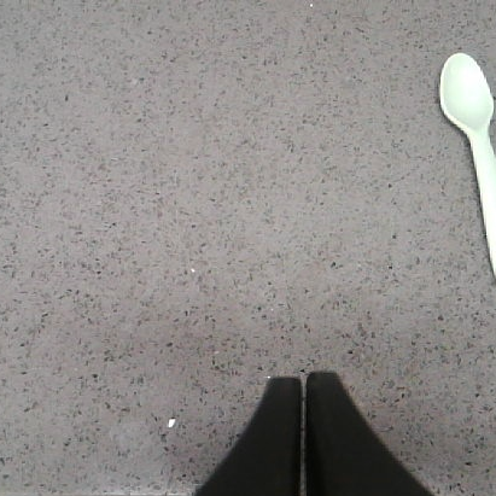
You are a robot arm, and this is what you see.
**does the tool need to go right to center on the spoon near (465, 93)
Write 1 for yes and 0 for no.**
1

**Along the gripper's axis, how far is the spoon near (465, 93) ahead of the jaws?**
About 28.3 cm.

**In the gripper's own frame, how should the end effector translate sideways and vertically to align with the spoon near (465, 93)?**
Right: 10.6 cm, up: 3.3 cm.

